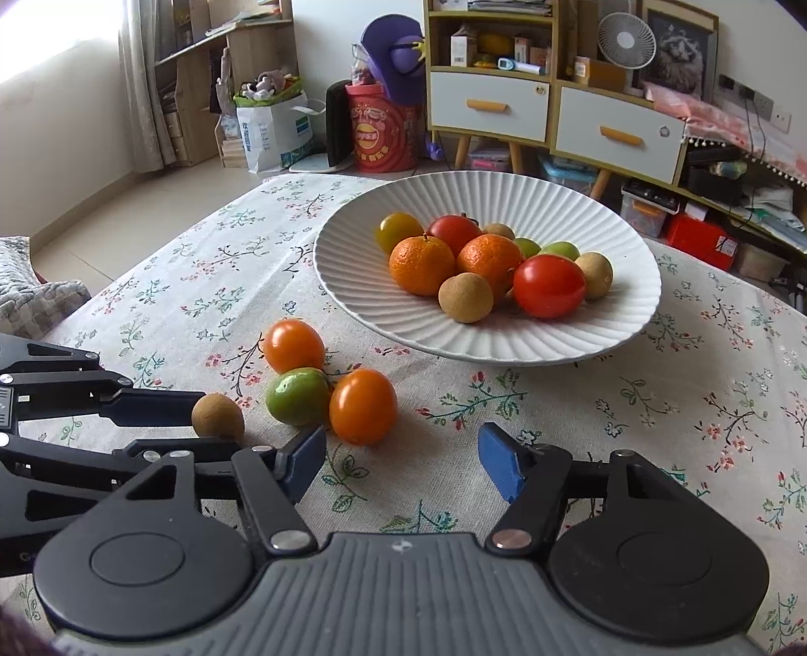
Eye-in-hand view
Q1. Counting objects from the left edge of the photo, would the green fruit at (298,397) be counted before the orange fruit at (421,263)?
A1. Yes

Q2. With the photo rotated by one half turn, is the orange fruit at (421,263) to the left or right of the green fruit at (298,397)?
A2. Left

